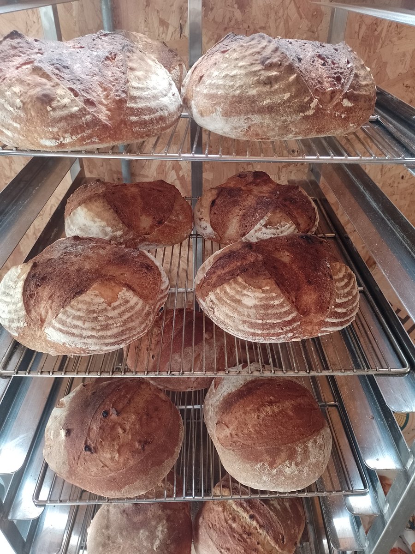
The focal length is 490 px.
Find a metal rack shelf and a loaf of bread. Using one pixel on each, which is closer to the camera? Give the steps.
Metal rack shelf: pixel (210, 466), depth ≈ 69.5 cm
Loaf of bread: pixel (278, 89), depth ≈ 50.4 cm
Comparison: 50.4 < 69.5
Closer: loaf of bread
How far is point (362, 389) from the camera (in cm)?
67.5
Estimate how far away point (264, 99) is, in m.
0.505
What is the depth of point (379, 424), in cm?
63.0
